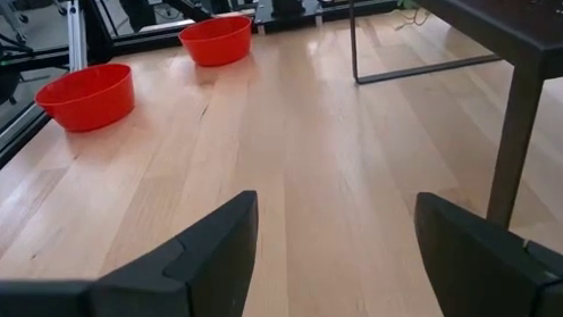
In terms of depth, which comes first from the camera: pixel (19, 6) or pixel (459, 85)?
pixel (459, 85)
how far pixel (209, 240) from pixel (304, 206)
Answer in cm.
24.2
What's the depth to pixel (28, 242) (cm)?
33.7
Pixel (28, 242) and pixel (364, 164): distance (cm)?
31.1
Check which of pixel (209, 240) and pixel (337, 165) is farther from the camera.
pixel (337, 165)
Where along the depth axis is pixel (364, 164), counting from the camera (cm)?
34.4
